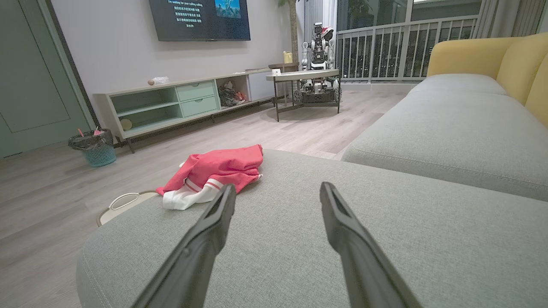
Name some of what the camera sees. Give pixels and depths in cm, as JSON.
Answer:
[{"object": "television", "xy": [199, 19], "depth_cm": 202.1}, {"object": "bin", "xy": [94, 147], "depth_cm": 148.7}]

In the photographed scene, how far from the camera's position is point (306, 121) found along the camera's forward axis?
2052mm

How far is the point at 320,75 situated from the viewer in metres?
1.992

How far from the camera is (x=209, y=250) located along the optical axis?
71 mm

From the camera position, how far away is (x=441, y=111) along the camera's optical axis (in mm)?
787

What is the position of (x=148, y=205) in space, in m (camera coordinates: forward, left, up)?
(0.407, 0.245, -0.099)

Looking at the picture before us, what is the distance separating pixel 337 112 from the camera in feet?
7.331

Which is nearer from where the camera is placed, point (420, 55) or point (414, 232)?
point (414, 232)

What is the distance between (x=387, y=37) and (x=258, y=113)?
2.127m

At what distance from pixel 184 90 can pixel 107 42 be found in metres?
0.672

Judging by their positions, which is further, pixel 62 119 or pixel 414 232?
pixel 62 119

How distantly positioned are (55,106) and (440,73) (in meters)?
3.854

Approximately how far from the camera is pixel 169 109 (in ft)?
6.731

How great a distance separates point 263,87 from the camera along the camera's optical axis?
8.579 feet

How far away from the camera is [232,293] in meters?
0.221

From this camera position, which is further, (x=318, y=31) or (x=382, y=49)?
(x=382, y=49)

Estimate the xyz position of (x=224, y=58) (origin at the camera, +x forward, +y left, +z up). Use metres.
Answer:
(2.478, 0.588, 1.127)

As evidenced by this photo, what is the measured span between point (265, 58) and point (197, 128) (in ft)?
4.716
